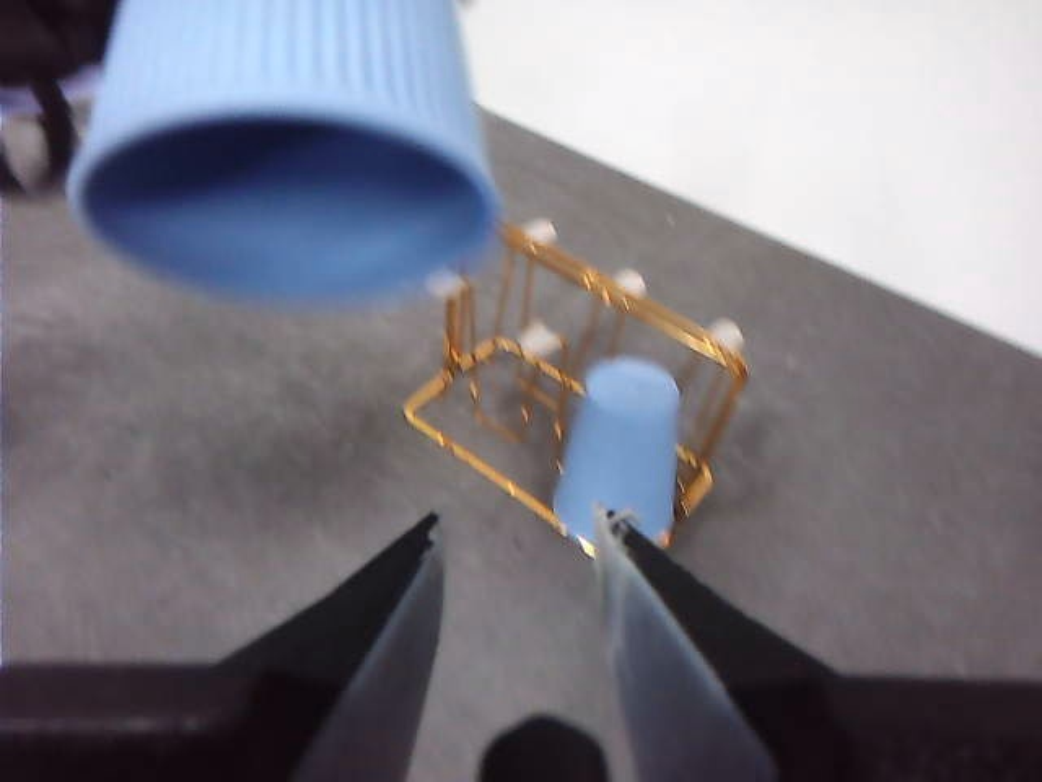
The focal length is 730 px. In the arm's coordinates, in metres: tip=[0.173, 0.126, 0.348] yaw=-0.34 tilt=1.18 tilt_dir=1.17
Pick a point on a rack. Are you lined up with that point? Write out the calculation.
Rack: pixel (489, 474)
Going straight down, the gripper lands: below the image
Error right in the image: about 0.020 m
Error up in the image: about 0.281 m
Image right, in the arm's axes = (cos(yaw), sin(yaw)) = (cos(-0.34), sin(-0.34)) = (0.943, -0.333)
Image up, in the arm's axes = (-sin(yaw), cos(yaw)) = (0.333, 0.943)
Move = error right * image right + error up * image up = 0.020 * (0.943, -0.333) + 0.281 * (0.333, 0.943) = (0.112, 0.258) m
Goal = tip + move = (0.173, 0.126) + (0.112, 0.258) = (0.285, 0.384) m
Distance to move = sqrt(0.112^2 + 0.258^2) = 0.281 m
Lined up (within 0.02 m)? 0.281 >= 0.02, so no
